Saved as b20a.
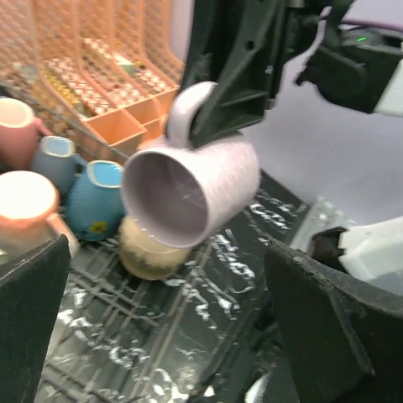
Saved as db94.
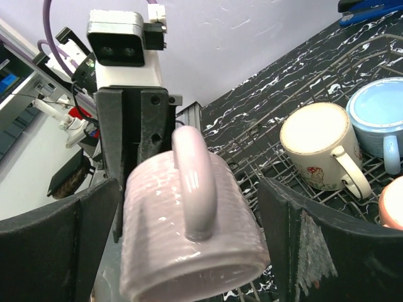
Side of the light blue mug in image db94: right.
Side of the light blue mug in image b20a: left.
